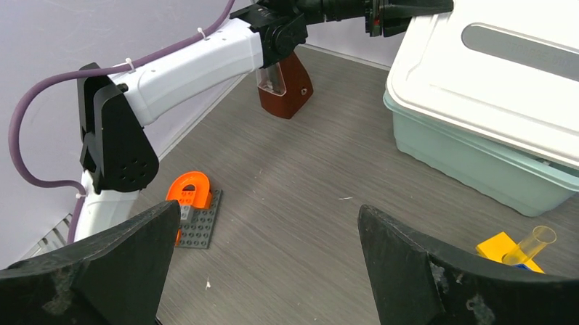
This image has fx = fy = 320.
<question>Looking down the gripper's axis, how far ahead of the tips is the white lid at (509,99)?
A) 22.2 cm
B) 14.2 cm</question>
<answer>A)</answer>
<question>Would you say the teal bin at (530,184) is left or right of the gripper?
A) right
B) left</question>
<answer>A)</answer>
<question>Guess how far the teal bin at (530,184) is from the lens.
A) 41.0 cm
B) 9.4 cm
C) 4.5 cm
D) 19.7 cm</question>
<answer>A)</answer>
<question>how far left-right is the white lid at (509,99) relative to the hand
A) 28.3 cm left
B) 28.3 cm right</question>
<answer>B)</answer>
